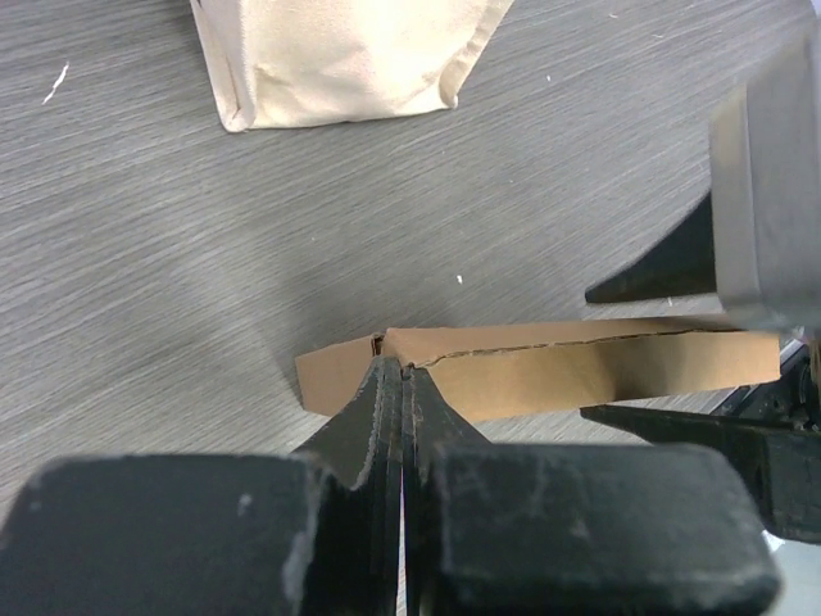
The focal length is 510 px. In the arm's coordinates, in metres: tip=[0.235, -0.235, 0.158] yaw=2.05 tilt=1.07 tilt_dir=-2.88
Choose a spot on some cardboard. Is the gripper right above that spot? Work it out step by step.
Cardboard: at (508, 371)
Where the gripper would land: (332, 378)
Error right in the image ≈ 0.042 m
Error up in the image ≈ 0.001 m
Image right, in the arm's axes = (cos(yaw), sin(yaw)) = (cos(2.05), sin(2.05)) = (-0.461, 0.887)
Image up, in the arm's axes = (-sin(yaw), cos(yaw)) = (-0.887, -0.461)
Move = error right × image right + error up × image up = 0.042 × (-0.461, 0.887) + 0.001 × (-0.887, -0.461) = (-0.020, 0.037) m
New position = tip + move = (0.235, -0.235) + (-0.020, 0.037) = (0.215, -0.198) m
Length of the move = √((-0.020)² + 0.037²) = 0.042 m
Lined up (within 0.02 m)? 0.042 ≥ 0.02, so no
